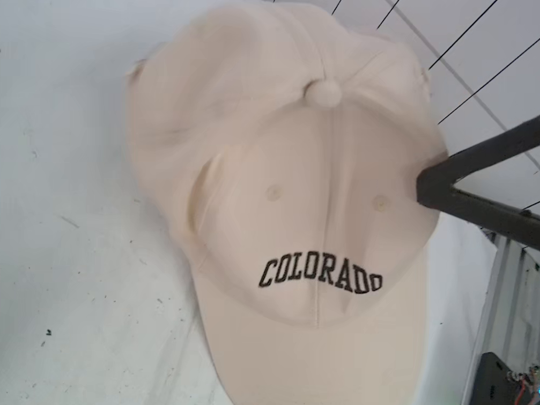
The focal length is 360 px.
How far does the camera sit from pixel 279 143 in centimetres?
21.1

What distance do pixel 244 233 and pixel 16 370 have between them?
156mm

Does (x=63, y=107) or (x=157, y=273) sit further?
(x=63, y=107)

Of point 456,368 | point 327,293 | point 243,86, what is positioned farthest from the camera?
point 456,368

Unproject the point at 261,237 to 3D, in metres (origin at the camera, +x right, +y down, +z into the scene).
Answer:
(-0.005, 0.021, 0.220)

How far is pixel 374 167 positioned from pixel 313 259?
0.06 meters

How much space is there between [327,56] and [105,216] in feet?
0.62

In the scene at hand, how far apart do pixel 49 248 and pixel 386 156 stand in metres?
0.23

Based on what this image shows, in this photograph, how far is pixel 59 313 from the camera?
0.22 metres

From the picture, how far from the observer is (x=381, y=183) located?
8.30 inches

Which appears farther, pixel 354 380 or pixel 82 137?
pixel 82 137

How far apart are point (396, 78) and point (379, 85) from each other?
0.037 feet

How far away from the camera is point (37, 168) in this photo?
260mm

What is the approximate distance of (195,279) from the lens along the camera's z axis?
265mm

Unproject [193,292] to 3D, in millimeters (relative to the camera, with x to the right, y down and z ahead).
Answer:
(-60, 67, 274)

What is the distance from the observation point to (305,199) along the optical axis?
0.22 m

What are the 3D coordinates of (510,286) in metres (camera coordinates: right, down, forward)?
(0.315, 0.106, 0.478)

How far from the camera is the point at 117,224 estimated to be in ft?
0.89

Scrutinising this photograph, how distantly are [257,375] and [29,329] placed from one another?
6.09 inches

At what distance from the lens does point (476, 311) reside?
43.4 centimetres

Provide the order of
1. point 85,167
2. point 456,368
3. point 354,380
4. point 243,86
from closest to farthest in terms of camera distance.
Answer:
point 243,86, point 354,380, point 85,167, point 456,368

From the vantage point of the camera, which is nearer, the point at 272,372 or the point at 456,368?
the point at 272,372

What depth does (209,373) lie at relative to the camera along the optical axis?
0.829 feet
